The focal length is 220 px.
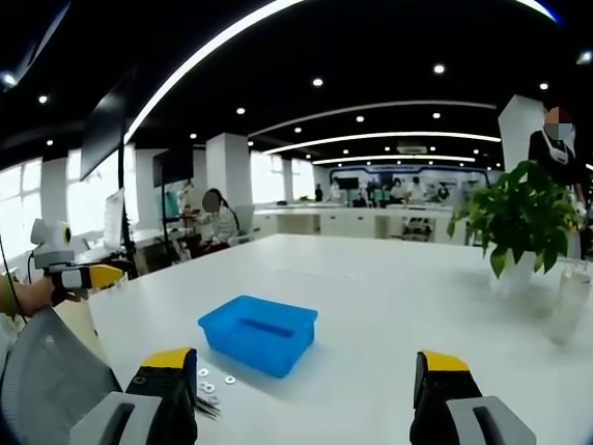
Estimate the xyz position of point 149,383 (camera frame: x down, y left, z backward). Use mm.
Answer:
(85, 84, -75)

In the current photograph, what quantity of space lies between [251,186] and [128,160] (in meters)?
2.74

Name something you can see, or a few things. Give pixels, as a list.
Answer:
- cup (571, 303)

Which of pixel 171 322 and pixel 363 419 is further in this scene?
pixel 171 322

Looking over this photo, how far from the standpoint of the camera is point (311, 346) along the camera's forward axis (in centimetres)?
31.0

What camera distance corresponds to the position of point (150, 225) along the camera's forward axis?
3696 millimetres

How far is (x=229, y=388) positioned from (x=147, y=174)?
15.376ft

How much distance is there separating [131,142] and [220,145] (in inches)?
76.84

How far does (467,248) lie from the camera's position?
0.79 metres

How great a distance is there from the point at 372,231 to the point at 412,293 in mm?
2280

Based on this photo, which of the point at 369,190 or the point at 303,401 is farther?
the point at 369,190

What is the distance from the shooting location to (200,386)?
21.5 cm

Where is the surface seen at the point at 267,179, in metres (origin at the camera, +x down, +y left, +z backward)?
(-1.107, 0.737, -5.556)

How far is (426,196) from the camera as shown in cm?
465.2

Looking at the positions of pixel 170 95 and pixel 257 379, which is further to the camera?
pixel 170 95

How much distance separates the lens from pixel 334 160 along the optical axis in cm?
553.5

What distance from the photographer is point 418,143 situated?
4.64 meters

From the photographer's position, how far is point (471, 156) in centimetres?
394.4
